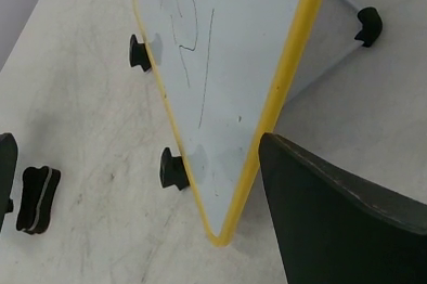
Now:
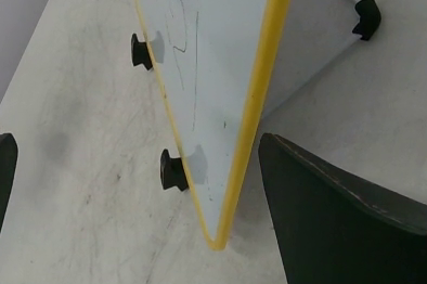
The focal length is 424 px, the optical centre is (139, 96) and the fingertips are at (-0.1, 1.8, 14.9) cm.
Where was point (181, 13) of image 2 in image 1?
[192, 12]
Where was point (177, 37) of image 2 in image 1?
[184, 36]
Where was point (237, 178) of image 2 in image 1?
[250, 173]
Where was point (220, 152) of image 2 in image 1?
[232, 148]
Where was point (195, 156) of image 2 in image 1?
[196, 155]
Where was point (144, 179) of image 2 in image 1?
[140, 178]
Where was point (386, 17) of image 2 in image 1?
[387, 26]
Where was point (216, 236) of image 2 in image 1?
[220, 233]
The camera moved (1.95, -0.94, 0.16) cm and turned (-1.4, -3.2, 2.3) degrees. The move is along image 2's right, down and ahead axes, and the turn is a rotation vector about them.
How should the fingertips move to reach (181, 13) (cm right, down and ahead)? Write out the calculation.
Match in image 1: (192, 12)
Lens distortion: small
Without the rotation = (192, 12) rotated by (1.4, 3.2, -2.3) degrees = (213, -2)
Shift in x = 213 - 181 = 32 px
Pixels from centre = 213 - 139 = 74 px
Depth = (focal length * move right - pixels from centre * move ahead) / shift = (424 * 1.95 - 74 * 0.16) / 32 = (826.8 - 11.84) / 32 = 814.96 / 32 = 25.5 cm
Right of the camera = (x - centre x) * depth / focal length = (181 - 139) * 25.5 / 424 = 2.5 cm
Down from the camera = (y - centre y) * depth / focal length = (13 - 96) * 25.5 / 424 = -5.0 cm
From the fingertips = (right, down, depth) - fingertips = (2.5, -5.0, 25.5) - (-0.1, 1.8, 14.9) = (2.6, -6.8, 10.6) cm
Would the fingertips close on that exact spot? no
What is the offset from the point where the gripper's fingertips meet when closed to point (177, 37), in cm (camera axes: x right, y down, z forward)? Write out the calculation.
Match in image 1: (184, 36)
Lens distortion: small
Without the rotation = (184, 36) rotated by (1.4, 3.2, -2.3) degrees = (206, 23)
Shift in x = 206 - 177 = 29 px
Pixels from centre = 206 - 139 = 67 px
Depth = (focal length * move right - pixels from centre * move ahead) / shift = (424 * 1.95 - 67 * 0.16) / 29 = (826.8 - 10.72) / 29 = 816.08 / 29 = 28.1 cm
Right of the camera = (x - centre x) * depth / focal length = (177 - 139) * 28.1 / 424 = 2.5 cm
Down from the camera = (y - centre y) * depth / focal length = (37 - 96) * 28.1 / 424 = -3.9 cm
From the fingertips = (right, down, depth) - fingertips = (2.5, -3.9, 28.1) - (-0.1, 1.8, 14.9) = (2.6, -5.7, 13.2) cm
Would the fingertips close on that exact spot? no
